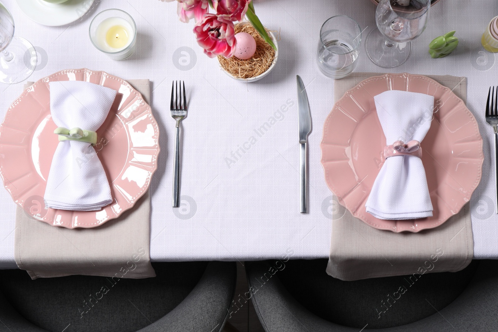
Input: Determine the physical width of the beige linen placemat at (392, 246). (in metres) No need to be exact.
Output: 0.22 metres
Input: Do you know how wide the pink dinner plate at (369, 142) is? (in metres) No need to be exact.
Output: 0.27 metres
Input: What length does the white folded napkin at (76, 156) have? (in metres) No need to be exact.
Output: 0.20 metres
